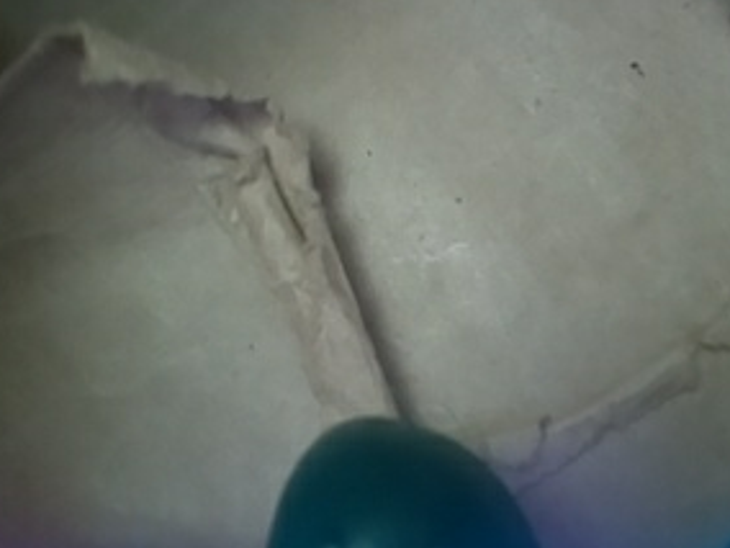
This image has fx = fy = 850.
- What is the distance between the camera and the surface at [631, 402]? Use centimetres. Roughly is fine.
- approximately 8 cm
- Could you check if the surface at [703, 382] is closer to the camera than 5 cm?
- no
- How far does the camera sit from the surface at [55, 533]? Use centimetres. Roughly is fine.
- approximately 8 cm
